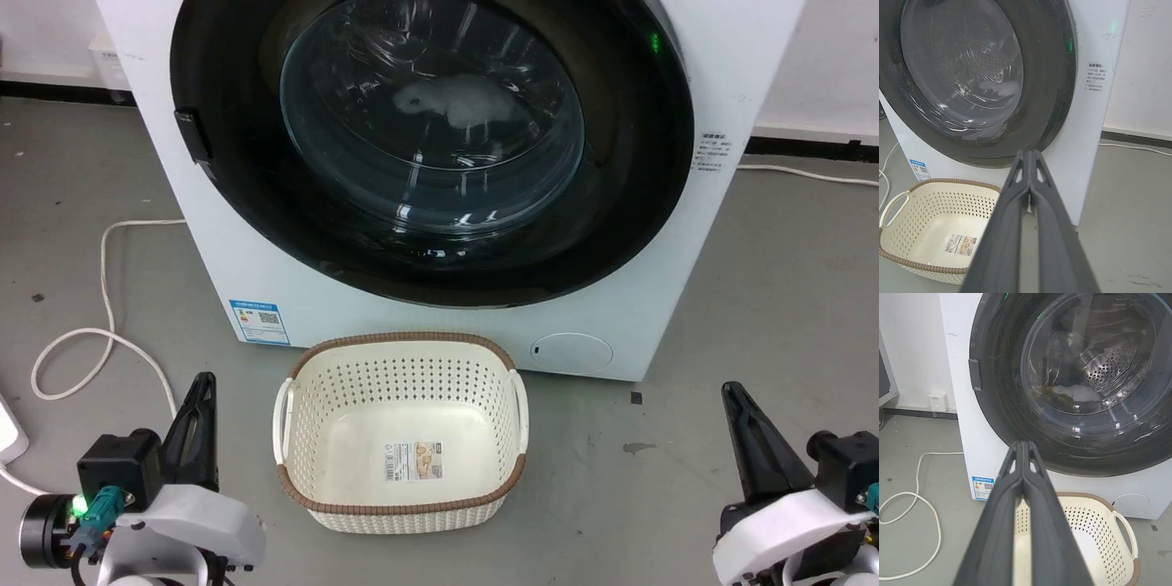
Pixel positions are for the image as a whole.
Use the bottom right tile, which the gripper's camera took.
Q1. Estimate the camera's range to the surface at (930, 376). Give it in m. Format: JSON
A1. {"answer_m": 1.057}

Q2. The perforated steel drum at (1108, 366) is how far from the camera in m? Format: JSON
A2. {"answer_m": 0.420}

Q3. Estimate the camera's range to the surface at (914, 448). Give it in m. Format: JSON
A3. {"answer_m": 0.964}

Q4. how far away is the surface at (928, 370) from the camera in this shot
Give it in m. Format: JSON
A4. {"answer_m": 1.037}

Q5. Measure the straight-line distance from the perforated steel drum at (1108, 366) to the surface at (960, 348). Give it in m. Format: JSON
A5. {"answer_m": 0.310}

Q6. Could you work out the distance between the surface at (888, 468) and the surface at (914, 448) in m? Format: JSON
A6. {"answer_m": 0.151}

